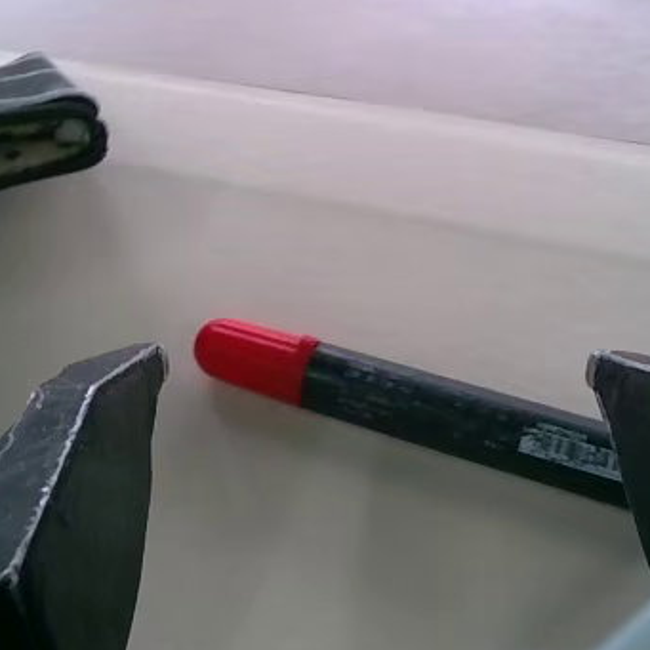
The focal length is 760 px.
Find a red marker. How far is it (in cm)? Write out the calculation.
Location: (395, 397)
Opposite edges: (405, 441), (426, 372)
Apparent size = √((426 − 405)² + (441 − 372)²) = 72 px
Physical size ≈ 1.8 cm
Depth = focal length × physical size ÷ apparent size = 760 × 1.8 ÷ 72 = 19.0 cm
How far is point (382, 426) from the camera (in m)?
0.189
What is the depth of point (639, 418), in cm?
9.0
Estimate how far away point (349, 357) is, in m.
0.192
